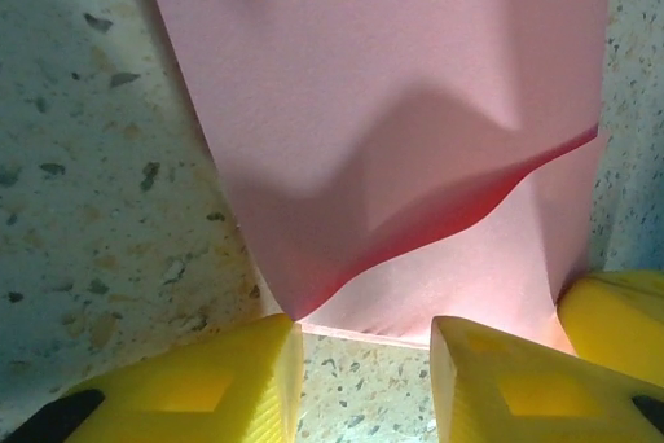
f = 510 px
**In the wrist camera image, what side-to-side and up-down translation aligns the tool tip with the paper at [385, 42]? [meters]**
Right by 0.003m, up by 0.050m

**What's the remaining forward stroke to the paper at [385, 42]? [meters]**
0.022m

